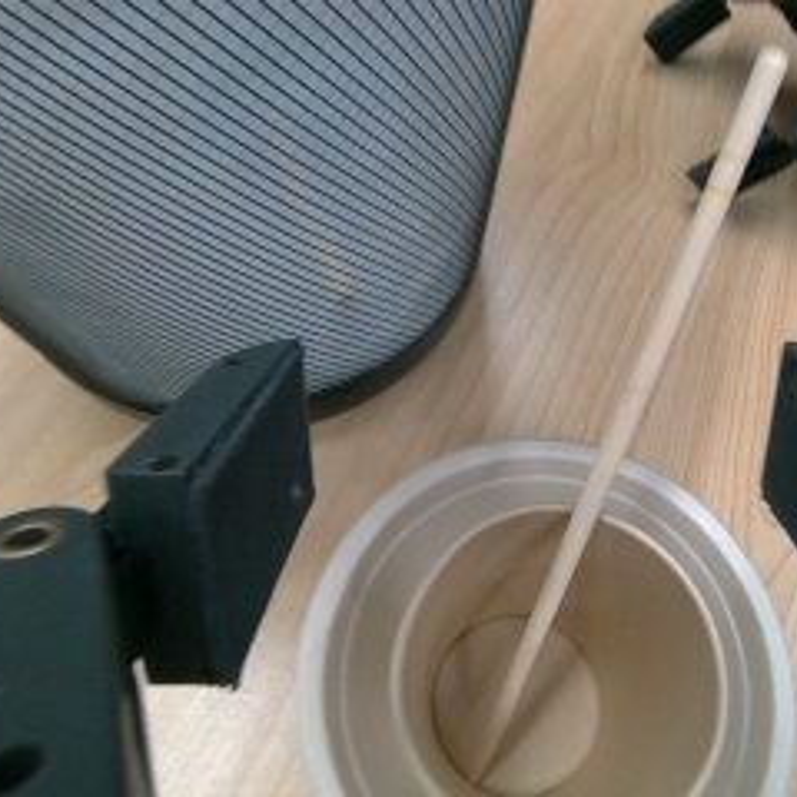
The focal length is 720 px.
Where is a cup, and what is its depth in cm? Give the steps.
Location: (659, 705)
Edge pixels: (307, 619), (775, 619)
Size in pixels = 775 - 307 = 468 px
True size ≈ 12.9 cm
Depth = focal length × true size / size in pixels = 720 × 12.9 / 468 = 19.8 cm
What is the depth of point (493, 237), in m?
0.32
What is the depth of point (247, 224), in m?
0.17
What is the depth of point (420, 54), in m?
0.15
